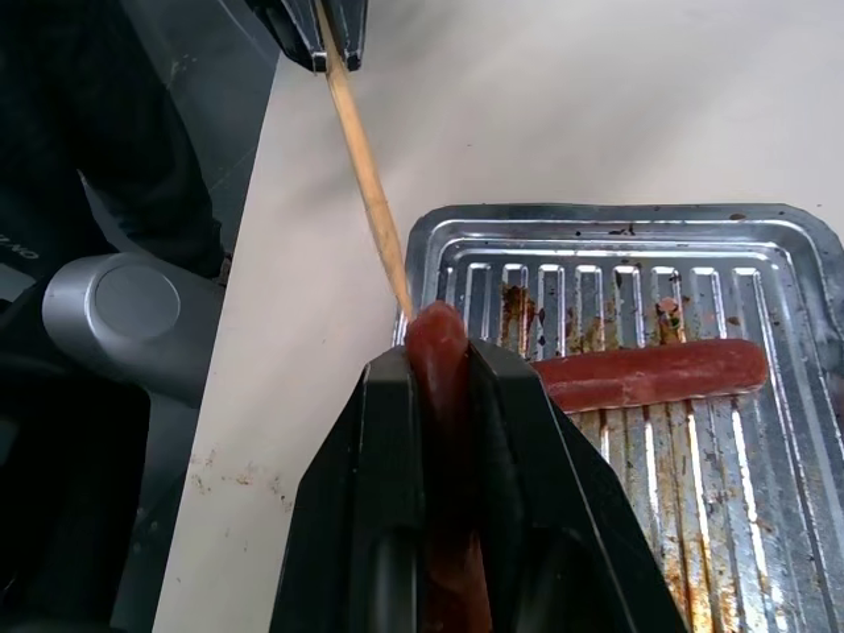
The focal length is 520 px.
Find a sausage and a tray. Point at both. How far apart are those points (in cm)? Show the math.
Sausage: at (613, 379), depth ≈ 15.4 cm
Tray: at (733, 480), depth ≈ 15.0 cm
Offset across the image ≈ 4.5 cm
Depth offset = 15.4 - 15.0 = 0.4 cm
Distance = √(offset across the image² + depth offset²) = √(4.5² + 0.4²) = 4.5 cm
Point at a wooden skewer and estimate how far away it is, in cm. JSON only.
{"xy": [383, 224], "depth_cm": 13.5}
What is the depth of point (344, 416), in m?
0.074
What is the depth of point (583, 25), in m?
0.253
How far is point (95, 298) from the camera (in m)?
0.327
